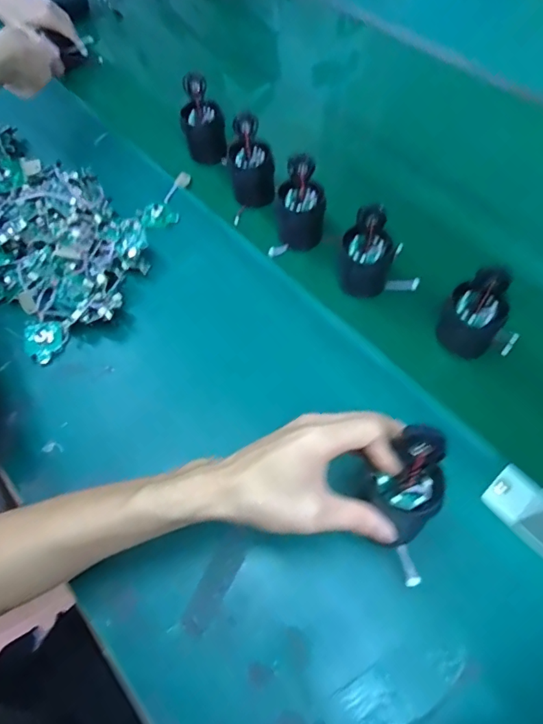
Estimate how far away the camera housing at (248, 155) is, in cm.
57.6
